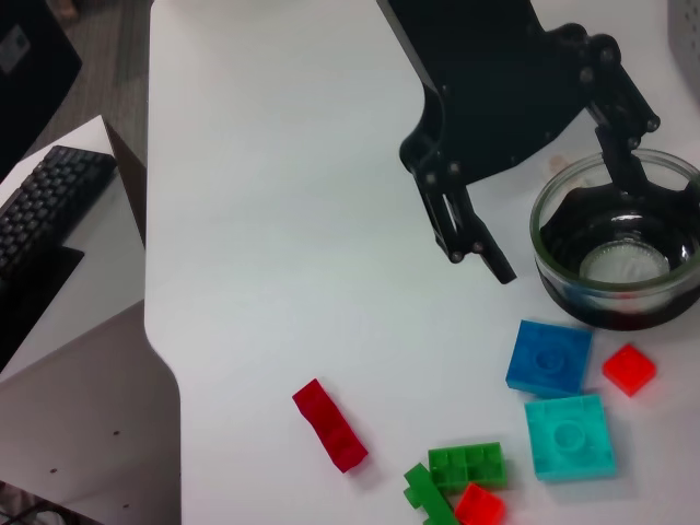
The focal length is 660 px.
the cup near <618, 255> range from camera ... 32.2 centimeters
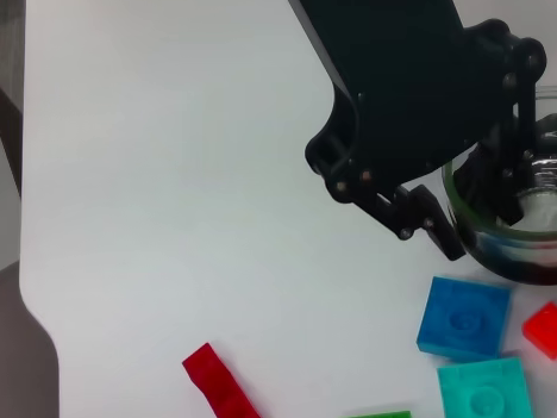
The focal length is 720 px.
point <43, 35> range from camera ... 53.5 centimeters
